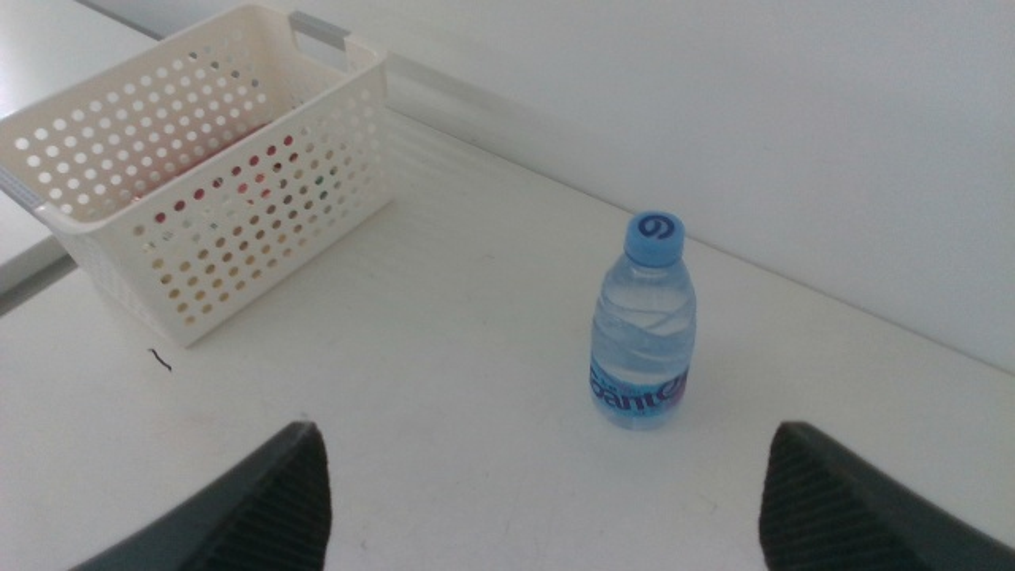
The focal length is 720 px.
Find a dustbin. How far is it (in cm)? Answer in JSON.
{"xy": [208, 175], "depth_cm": 47.9}
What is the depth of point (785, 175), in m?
0.524
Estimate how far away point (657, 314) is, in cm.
40.6
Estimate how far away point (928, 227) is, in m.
0.480
